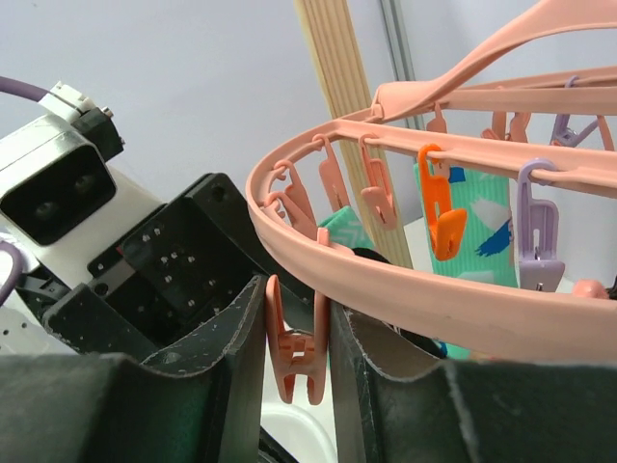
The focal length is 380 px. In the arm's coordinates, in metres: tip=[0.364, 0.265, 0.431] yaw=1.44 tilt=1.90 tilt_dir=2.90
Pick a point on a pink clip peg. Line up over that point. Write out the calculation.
Pink clip peg: pixel (299, 352)
Spot straight below the gripper: (299, 285)
Gap right in the image: about -0.006 m
Gap up in the image: about -0.018 m
Image right, in the arm's axes = (cos(yaw), sin(yaw)) = (cos(1.44), sin(1.44)) = (0.130, 0.991)
Image up, in the arm's axes = (-sin(yaw), cos(yaw)) = (-0.991, 0.130)
Move = gap right * image right + gap up * image up = -0.006 * (0.130, 0.991) + (-0.018) * (-0.991, 0.130) = (0.017, -0.008) m
Target = tip + move = (0.364, 0.265) + (0.017, -0.008) = (0.381, 0.257) m
Distance to move = sqrt(0.017^2 + (-0.008)^2) = 0.019 m
Already lined up (within 0.02 m)? 0.019 < 0.02, so yes
